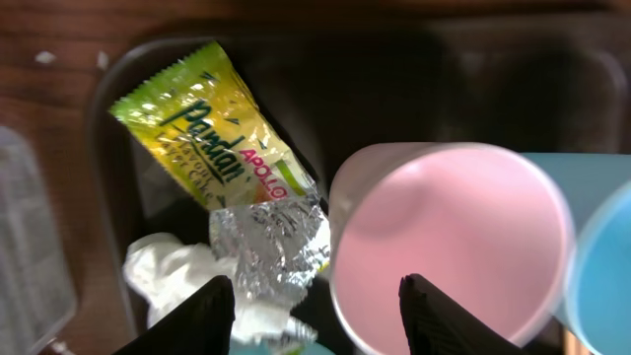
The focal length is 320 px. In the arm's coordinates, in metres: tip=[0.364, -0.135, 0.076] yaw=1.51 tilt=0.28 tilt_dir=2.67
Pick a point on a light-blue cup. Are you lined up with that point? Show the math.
Light-blue cup: at (590, 176)
Spot straight below the gripper: (300, 216)
Gap right in the image ≈ 0.104 m
Gap up in the image ≈ 0.030 m
Image right, in the arm's axes = (cos(yaw), sin(yaw)) = (cos(1.51), sin(1.51)) = (0.061, 0.998)
Image up, in the arm's axes = (-sin(yaw), cos(yaw)) = (-0.998, 0.061)
Move = gap right × image right + gap up × image up = 0.104 × (0.061, 0.998) + 0.030 × (-0.998, 0.061) = (-0.024, 0.106) m
Target = tip + move = (0.364, -0.135) + (-0.024, 0.106) = (0.340, -0.029) m
Length of the move = √((-0.024)² + 0.106²) = 0.109 m
Lined up (within 0.02 m)? 0.109 ≥ 0.02, so no
